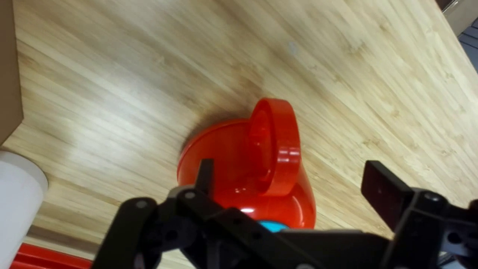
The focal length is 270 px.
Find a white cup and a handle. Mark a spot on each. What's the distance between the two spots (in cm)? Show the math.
White cup: pixel (24, 183), depth ≈ 20.8 cm
Handle: pixel (274, 140), depth ≈ 14.9 cm
Offset across the image ≈ 18.5 cm
Depth offset = 20.8 - 14.9 = 5.9 cm
Total distance = √(offset across the image² + depth offset²) = √(18.5² + 5.9²) = 19.4 cm
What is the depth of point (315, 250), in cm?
8.7
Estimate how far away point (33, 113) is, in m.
0.20
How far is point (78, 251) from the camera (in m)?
0.30
